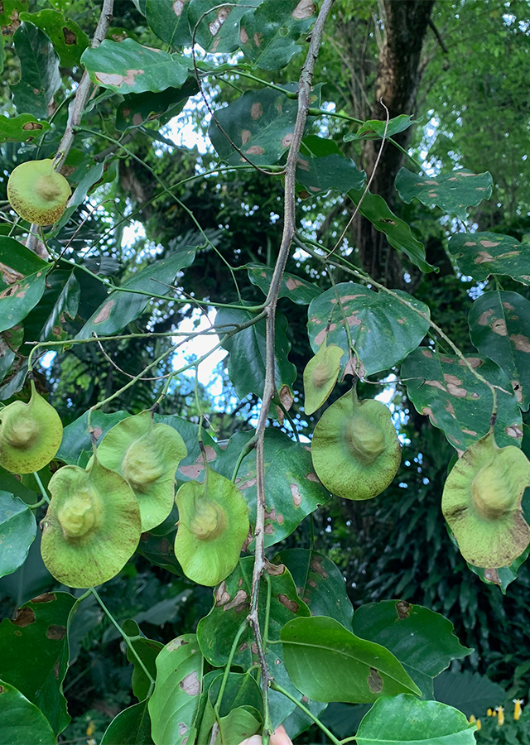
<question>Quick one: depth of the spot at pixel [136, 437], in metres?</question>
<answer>0.405m.</answer>
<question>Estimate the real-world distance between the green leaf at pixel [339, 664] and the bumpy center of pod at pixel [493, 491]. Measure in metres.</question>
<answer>0.104m.</answer>
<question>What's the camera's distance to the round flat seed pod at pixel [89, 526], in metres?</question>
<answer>0.357m.</answer>
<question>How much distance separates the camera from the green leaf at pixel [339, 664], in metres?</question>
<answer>0.369m.</answer>
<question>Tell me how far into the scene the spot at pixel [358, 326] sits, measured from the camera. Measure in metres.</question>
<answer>0.510m.</answer>
